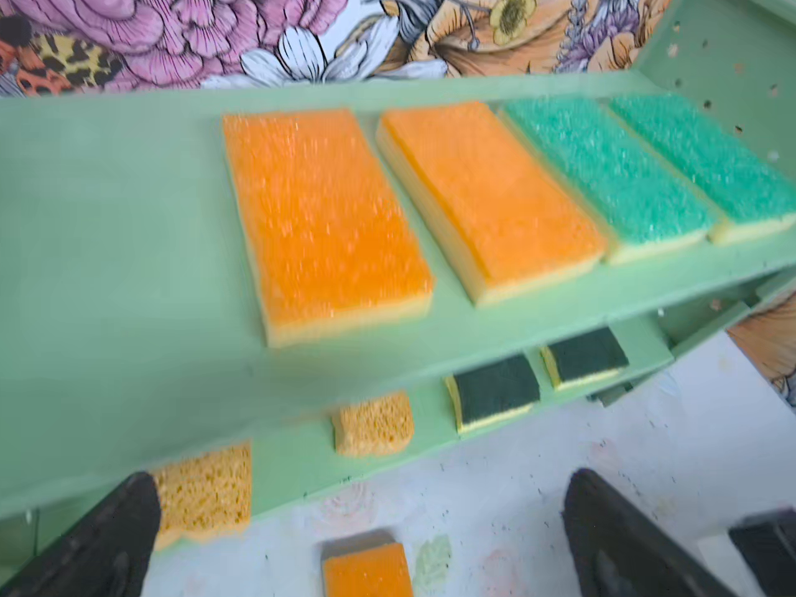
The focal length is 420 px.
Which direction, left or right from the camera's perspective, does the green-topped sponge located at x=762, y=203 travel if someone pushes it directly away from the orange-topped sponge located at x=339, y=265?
right
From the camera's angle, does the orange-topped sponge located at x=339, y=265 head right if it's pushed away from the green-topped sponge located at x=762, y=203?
no
